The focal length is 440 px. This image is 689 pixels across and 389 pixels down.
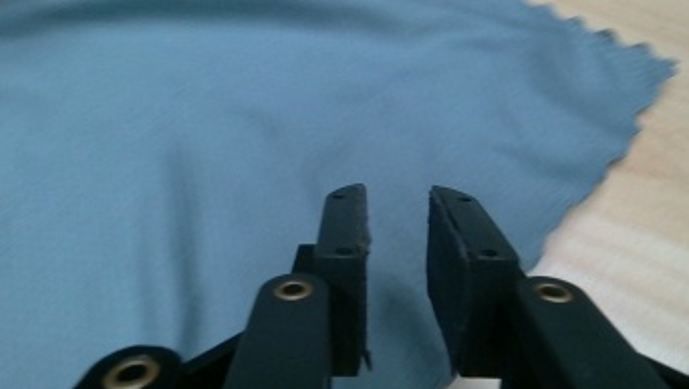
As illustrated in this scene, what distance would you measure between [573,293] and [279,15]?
0.535ft

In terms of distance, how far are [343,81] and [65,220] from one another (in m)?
0.105

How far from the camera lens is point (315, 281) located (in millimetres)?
73

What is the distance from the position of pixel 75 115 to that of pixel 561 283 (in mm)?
169

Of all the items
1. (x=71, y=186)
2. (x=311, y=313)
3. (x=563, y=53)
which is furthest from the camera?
(x=563, y=53)

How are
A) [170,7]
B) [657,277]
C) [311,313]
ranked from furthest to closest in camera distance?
[170,7]
[657,277]
[311,313]

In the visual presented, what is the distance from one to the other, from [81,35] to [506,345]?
0.657 feet

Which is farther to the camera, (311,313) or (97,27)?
(97,27)

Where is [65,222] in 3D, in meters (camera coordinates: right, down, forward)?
(-0.088, 0.009, 0.142)

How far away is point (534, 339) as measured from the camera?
2.37 inches

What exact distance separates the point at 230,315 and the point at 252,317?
2.47 inches

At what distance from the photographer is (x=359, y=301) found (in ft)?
0.247

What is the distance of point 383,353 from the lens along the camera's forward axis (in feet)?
0.323

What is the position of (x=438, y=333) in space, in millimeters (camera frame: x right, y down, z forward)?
(23, 34, 104)

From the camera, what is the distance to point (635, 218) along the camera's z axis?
13.2 cm

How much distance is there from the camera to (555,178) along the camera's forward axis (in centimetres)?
14.1

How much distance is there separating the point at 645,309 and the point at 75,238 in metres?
0.170

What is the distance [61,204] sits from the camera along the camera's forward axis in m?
0.145

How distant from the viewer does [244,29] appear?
183mm

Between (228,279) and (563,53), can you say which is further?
(563,53)

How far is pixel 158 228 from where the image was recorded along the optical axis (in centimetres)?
13.9

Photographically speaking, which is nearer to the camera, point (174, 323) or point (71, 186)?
point (174, 323)

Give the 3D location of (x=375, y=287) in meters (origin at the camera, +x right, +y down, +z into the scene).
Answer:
(0.008, 0.023, 0.109)
